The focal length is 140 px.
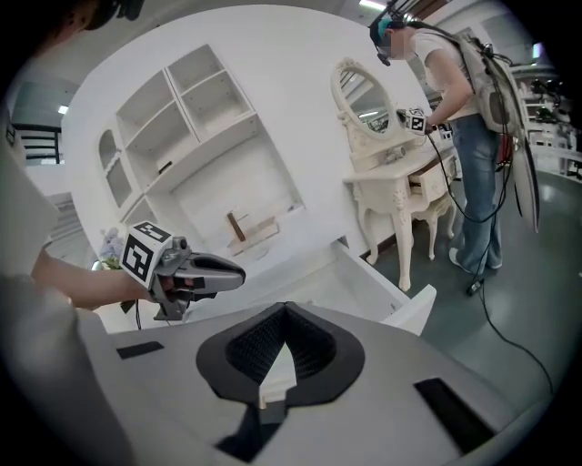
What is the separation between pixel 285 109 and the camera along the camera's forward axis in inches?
25.69

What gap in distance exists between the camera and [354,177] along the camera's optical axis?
2.467 ft

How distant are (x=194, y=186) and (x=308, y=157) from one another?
719 millimetres

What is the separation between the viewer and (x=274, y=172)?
0.761 meters

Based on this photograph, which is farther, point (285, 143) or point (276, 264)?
point (285, 143)

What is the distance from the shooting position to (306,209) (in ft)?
2.025

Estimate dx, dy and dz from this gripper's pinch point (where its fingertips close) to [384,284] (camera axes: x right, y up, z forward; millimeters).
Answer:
(165, -31, 90)

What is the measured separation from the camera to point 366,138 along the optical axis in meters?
0.743

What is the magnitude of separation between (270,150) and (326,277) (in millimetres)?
693

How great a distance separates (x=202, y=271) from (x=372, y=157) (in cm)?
95.4

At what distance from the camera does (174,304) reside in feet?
0.535

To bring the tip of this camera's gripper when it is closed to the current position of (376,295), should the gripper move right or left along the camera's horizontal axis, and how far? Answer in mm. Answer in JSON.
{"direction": "right", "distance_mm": 171}

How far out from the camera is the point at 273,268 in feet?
1.038

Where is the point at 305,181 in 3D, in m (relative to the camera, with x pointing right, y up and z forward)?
(0.092, 0.327, 0.816)

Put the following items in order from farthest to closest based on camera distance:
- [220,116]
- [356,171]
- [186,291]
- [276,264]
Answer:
[356,171], [220,116], [276,264], [186,291]

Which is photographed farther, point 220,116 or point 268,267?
point 220,116

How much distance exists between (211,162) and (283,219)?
553 mm

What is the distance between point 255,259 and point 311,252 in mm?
176

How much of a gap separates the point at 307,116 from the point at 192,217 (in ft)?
3.136

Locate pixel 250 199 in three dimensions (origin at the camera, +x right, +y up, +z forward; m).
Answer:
(-0.237, 0.206, 0.787)

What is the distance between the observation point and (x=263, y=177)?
0.761 metres

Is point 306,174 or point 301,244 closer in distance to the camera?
point 301,244

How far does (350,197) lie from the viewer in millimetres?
893

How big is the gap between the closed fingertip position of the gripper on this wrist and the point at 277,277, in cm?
30.0

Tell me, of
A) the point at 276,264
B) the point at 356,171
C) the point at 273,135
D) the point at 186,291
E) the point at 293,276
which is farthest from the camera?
the point at 356,171

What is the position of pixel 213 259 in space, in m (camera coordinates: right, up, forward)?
(-0.141, -0.047, 0.230)

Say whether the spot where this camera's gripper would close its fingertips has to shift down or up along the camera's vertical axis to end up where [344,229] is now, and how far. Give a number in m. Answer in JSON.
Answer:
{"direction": "up", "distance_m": 0.064}
